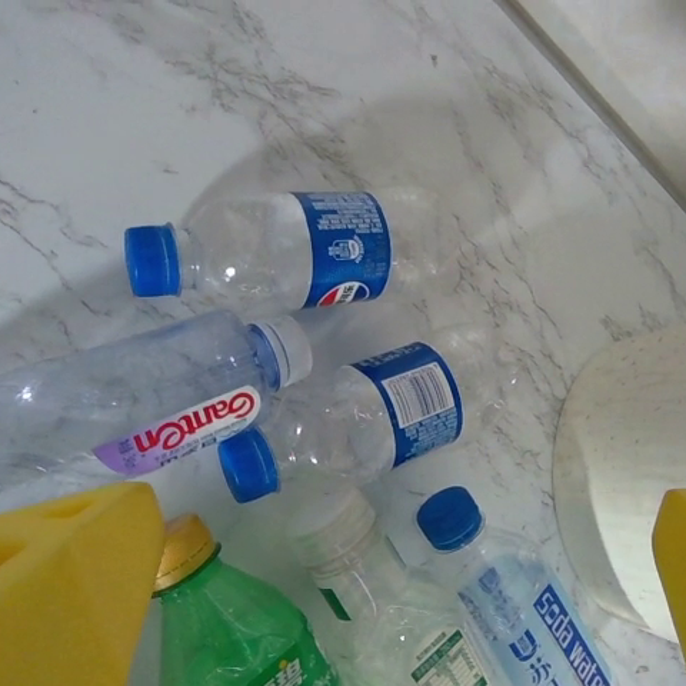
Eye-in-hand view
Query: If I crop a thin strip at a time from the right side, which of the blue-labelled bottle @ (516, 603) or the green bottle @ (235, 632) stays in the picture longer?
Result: The green bottle.
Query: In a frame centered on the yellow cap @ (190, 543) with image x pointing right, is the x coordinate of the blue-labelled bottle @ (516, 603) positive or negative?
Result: Positive.
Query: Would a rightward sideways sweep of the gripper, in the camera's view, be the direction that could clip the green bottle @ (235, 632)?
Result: No.
